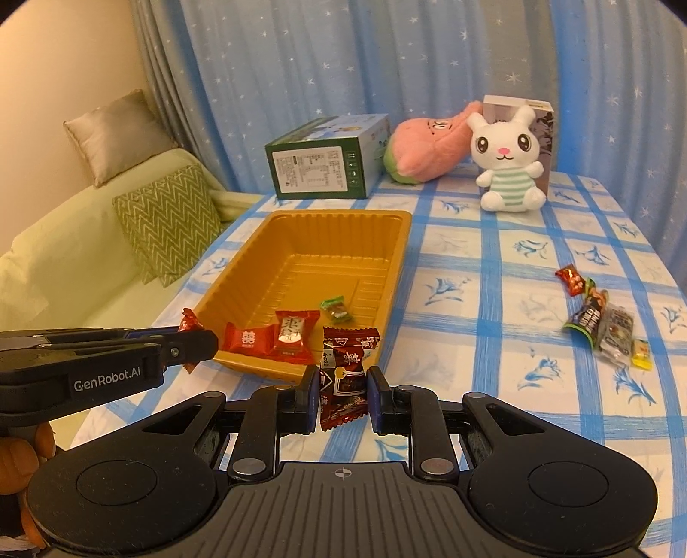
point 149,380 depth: 119mm
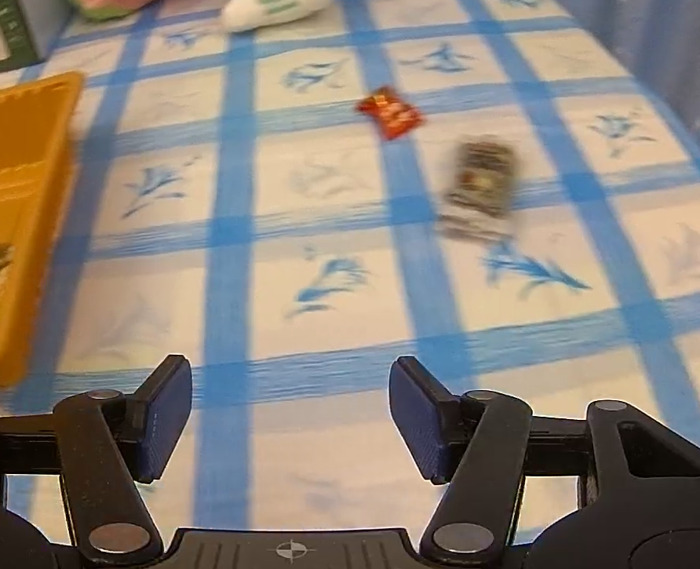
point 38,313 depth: 340mm
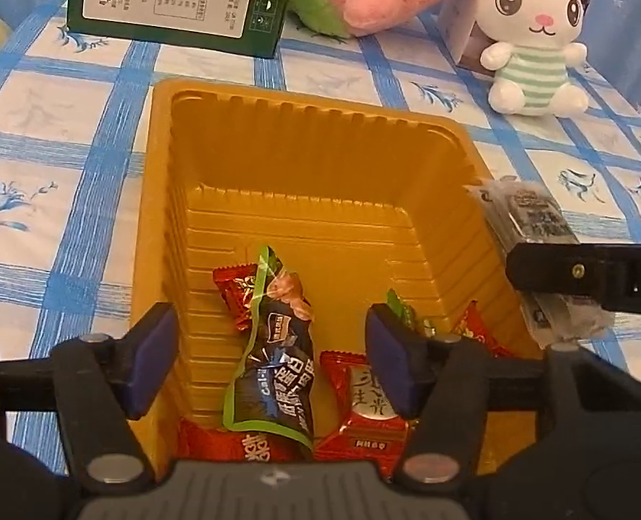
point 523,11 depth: 469mm
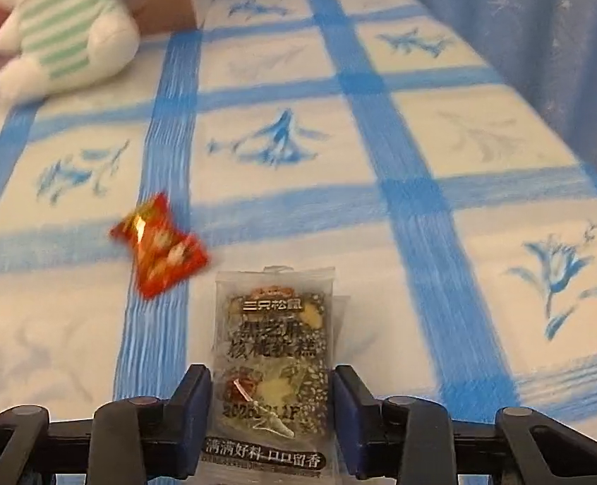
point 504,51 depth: 596mm
